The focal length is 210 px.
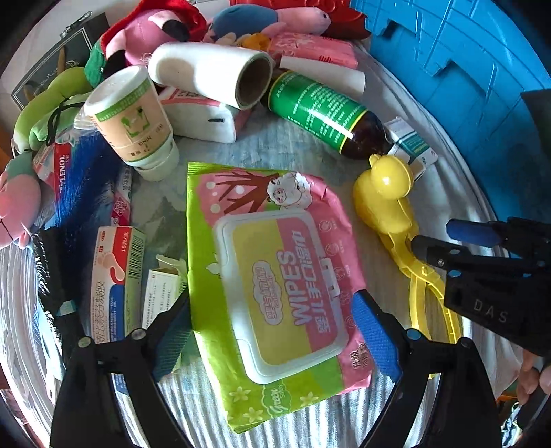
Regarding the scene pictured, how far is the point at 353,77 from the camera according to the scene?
6.39 inches

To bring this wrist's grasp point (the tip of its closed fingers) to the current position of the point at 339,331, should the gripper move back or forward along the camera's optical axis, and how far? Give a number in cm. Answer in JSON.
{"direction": "back", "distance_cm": 2.8}

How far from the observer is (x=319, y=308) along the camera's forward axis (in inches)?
4.12

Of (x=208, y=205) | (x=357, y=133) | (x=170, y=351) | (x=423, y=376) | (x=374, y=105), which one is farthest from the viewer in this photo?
(x=374, y=105)

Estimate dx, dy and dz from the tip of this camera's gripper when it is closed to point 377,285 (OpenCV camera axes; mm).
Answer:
(73, 2, 3)

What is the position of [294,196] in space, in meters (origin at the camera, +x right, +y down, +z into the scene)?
(0.012, -0.022, 0.126)

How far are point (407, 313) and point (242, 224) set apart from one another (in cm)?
13.2

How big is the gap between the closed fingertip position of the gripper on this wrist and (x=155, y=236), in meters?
0.095

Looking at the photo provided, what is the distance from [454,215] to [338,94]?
0.158 m

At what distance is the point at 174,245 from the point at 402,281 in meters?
0.168

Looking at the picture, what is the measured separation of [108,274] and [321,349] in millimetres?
143

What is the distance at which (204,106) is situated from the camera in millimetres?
126

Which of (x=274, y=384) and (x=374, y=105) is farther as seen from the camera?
(x=374, y=105)

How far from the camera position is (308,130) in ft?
0.543

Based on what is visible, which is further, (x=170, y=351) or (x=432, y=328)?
(x=432, y=328)

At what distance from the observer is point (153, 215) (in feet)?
0.472

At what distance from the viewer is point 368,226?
147 mm

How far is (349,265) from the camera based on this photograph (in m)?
0.118

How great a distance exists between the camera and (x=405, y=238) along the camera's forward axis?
132mm

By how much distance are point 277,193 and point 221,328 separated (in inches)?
3.18

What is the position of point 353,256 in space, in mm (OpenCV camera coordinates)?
(47, 14, 120)

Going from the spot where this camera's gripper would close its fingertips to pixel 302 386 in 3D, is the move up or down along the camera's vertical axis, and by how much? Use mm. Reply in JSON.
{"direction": "down", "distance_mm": 45}

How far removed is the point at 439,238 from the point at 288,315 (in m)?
0.150

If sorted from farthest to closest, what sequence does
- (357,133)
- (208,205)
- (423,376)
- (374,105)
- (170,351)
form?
(374,105) > (357,133) > (208,205) > (170,351) > (423,376)

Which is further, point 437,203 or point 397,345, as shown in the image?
point 437,203

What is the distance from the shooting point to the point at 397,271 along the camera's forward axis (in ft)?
0.445

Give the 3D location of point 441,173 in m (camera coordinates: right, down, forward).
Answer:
(0.178, -0.064, 0.167)
